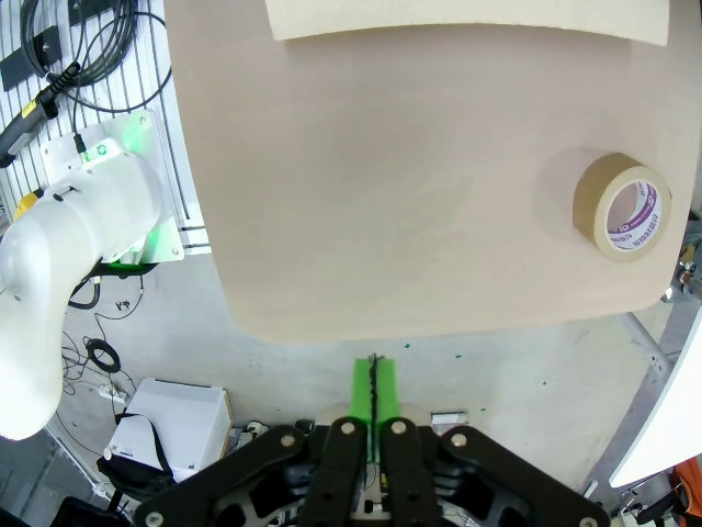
[request] More than 3 m between the camera and pixel (x=351, y=350)?
[reply] Nope.
[request] Going by depth from the camera, is pixel (x=207, y=438) the nearer one relative to pixel (x=642, y=512)?
[reply] Yep.
[request] 0.41 m — is pixel (x=519, y=63) closer than that to the camera?
[reply] Yep.
[request] I'm wondering how far the table near (x=384, y=165) is from pixel (x=459, y=396). Reply in plain English.
[reply] About 1.64 m.
[request] How far apart, point to point, are pixel (x=302, y=124) and pixel (x=207, y=438)? Reply in plain English.
[reply] I'd say 1.55 m.
[request] Where along the depth axis is pixel (x=459, y=396), counting from the camera? Reply in plain English.
[reply] Close to 1.77 m.
